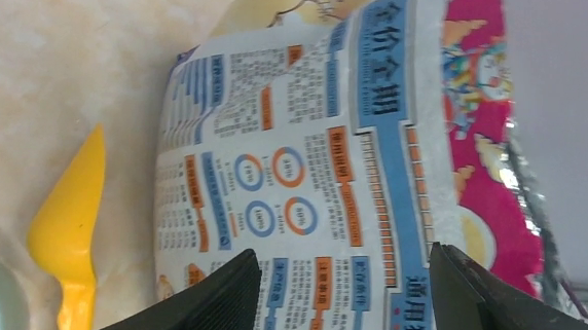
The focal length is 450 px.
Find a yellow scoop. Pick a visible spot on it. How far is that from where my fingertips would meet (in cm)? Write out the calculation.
Where the fingertips would meet: pixel (349, 257), depth ≈ 14.9 cm
Yellow scoop: pixel (62, 225), depth ≈ 30.5 cm
Forward = object depth - fingertip depth = 30.5 - 14.9 = 15.6 cm
Right of the fingertips ≈ -19.9 cm
Down from the fingertips ≈ -0.1 cm
Distance = √(forward² + right² + down²) = √(15.6² + (-19.9)² + (-0.1)²) = 25.3 cm
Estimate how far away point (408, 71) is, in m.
0.22
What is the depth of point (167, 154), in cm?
32.6
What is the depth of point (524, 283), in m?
0.21
